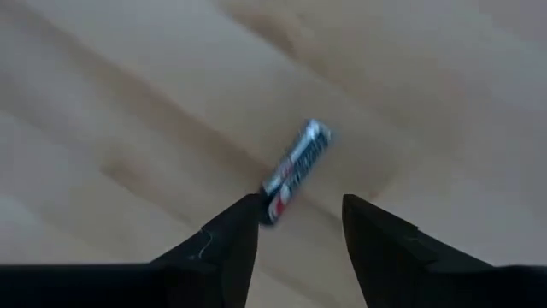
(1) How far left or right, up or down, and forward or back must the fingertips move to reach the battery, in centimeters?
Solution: left 0.9 centimetres / up 0.4 centimetres / forward 0.6 centimetres
